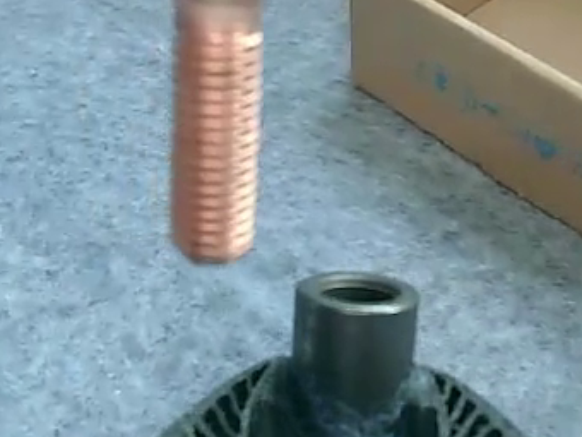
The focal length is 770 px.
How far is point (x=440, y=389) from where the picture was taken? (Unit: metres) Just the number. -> 0.115
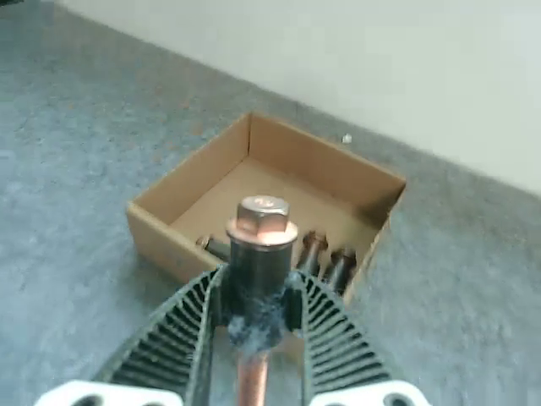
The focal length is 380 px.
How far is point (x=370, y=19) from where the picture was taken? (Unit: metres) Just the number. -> 0.356
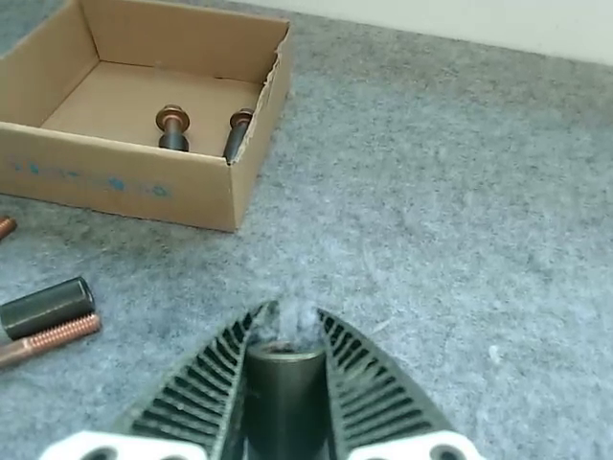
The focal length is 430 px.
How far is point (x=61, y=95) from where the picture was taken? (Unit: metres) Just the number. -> 0.294
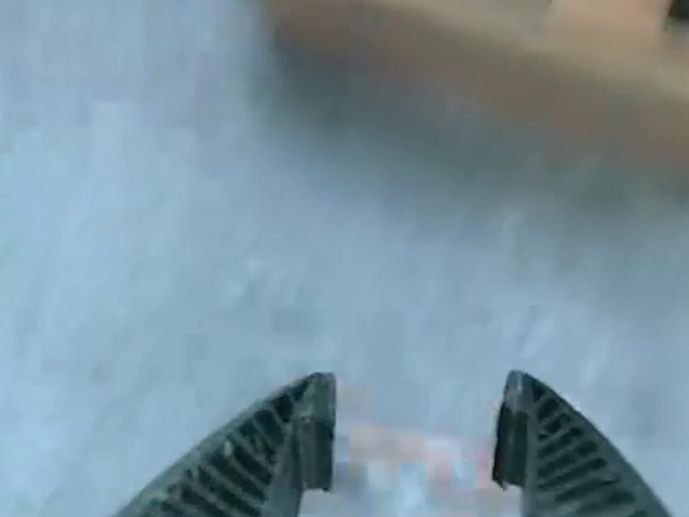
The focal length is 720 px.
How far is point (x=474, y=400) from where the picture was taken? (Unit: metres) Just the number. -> 0.181
